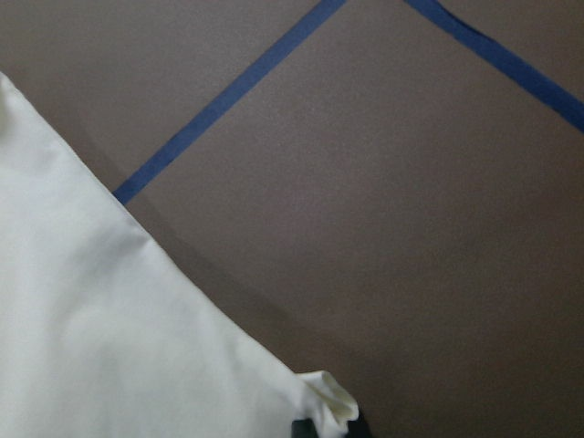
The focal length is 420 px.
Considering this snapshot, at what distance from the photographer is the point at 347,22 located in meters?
0.205

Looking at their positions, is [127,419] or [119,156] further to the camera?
[119,156]

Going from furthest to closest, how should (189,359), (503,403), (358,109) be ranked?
(358,109) → (189,359) → (503,403)

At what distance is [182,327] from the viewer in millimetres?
176

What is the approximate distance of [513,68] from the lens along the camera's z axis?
181mm

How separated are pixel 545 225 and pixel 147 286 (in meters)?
0.165

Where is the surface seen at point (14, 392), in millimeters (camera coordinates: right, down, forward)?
(-124, 78, 187)

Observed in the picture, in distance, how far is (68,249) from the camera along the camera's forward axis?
19.7 centimetres

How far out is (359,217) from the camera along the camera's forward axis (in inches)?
7.05

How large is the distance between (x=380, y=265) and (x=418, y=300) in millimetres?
20

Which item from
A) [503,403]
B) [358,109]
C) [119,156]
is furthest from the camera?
[119,156]

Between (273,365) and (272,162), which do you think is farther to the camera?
(272,162)

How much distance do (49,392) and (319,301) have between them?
125 mm

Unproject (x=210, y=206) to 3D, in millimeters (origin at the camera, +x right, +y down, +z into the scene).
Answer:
(-38, -5, 196)

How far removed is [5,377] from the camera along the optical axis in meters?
0.189

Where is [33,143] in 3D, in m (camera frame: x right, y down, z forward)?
(-0.135, -0.038, 0.218)

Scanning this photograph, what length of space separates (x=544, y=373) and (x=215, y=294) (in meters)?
0.130

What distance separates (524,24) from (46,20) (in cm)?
26.1

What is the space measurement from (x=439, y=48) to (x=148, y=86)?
0.480 ft

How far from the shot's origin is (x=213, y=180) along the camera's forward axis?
0.653ft

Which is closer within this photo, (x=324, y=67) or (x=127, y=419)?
(x=127, y=419)

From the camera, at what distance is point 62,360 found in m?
0.186

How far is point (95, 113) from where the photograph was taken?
0.226m
